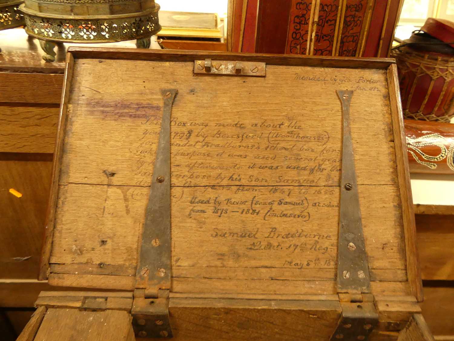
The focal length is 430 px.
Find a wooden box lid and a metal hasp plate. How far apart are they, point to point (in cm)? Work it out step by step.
Wooden box lid: pixel (228, 173), depth ≈ 57.7 cm
Metal hasp plate: pixel (230, 68), depth ≈ 60.1 cm
Offset across the image ≈ 14.6 cm
Depth offset = 60.1 - 57.7 = 2.4 cm
Distance = √(offset across the image² + depth offset²) = √(14.6² + 2.4²) = 14.8 cm
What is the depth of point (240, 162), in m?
0.58
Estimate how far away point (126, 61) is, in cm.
60.1
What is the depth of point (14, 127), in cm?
73.5
